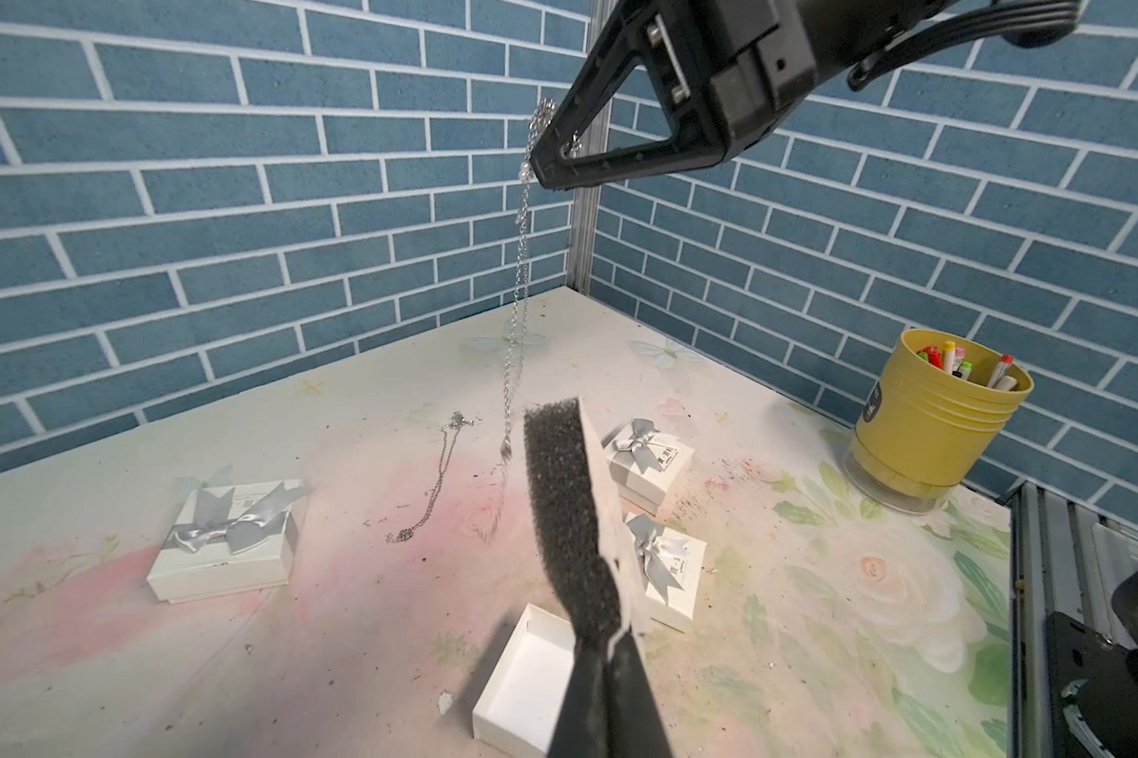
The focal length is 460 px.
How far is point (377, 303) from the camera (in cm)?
59.5
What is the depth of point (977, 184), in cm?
50.8
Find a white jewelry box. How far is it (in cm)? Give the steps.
Location: (646, 486)
Opposite edges: (610, 441), (674, 483)
Apparent size = √((674 - 610)² + (483 - 441)²) = 77 px
Real size ≈ 7.1 cm
Distance = focal length × real size / apparent size = 460 × 7.1 / 77 = 42.4 cm
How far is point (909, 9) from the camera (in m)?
0.143
